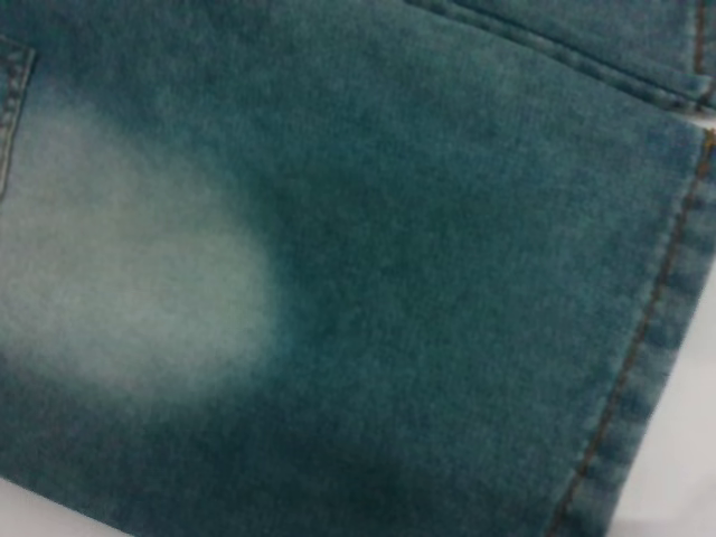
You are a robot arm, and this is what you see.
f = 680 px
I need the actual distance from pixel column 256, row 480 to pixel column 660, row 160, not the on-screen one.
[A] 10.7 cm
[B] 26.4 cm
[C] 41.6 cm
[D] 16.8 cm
D

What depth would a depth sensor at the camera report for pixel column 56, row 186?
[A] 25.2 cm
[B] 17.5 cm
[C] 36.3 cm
A

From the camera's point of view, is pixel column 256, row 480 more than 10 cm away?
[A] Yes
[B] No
A

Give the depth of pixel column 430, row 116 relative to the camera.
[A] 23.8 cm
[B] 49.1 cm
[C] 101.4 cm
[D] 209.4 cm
A

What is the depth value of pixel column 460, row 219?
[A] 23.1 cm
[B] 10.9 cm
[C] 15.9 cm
A

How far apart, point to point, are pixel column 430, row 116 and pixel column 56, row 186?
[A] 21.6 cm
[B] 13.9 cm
B

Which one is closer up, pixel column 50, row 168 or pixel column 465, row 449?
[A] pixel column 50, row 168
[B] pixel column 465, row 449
B

